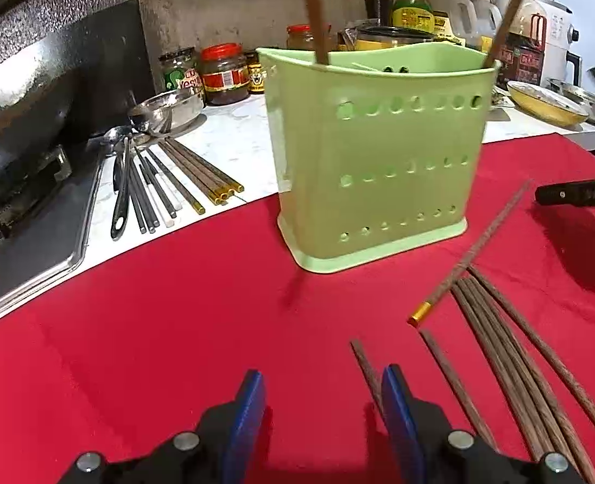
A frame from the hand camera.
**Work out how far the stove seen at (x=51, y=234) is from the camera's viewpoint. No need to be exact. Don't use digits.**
Twenty-nine centimetres.

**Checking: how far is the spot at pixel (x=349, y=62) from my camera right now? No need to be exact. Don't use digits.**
Twenty-one centimetres.

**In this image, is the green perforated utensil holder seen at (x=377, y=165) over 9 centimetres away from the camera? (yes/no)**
Yes.

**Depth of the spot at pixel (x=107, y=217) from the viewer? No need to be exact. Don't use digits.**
Thirty-two centimetres.

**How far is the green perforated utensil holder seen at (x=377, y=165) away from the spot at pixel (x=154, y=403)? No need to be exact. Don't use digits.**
Eighteen centimetres.

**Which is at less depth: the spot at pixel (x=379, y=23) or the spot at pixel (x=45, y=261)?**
The spot at pixel (x=45, y=261).

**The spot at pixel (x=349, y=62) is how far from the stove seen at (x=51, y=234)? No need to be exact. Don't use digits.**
Thirty-three centimetres.

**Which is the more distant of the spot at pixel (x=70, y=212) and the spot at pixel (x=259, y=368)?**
The spot at pixel (x=70, y=212).

